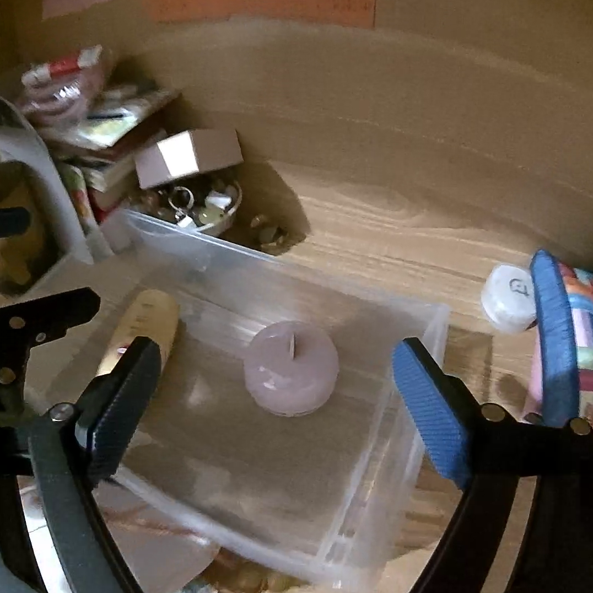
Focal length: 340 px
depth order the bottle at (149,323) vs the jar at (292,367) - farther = the bottle
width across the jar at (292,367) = 6.1 centimetres
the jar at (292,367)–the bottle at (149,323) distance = 11.0 centimetres
